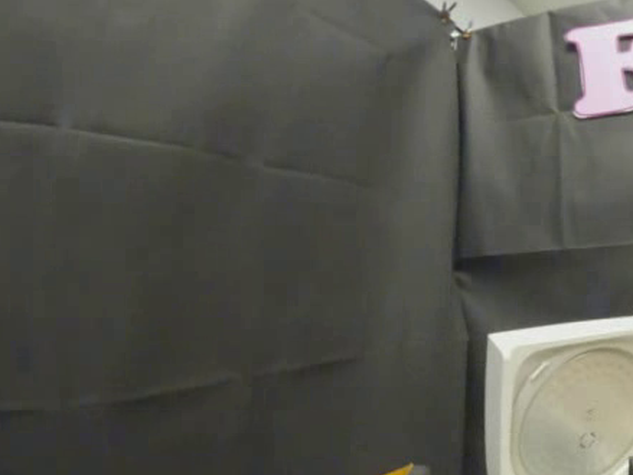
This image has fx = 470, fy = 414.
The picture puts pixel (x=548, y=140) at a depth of 1.075m.
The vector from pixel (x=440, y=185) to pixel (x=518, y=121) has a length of 0.304m.
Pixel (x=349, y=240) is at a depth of 0.989m.
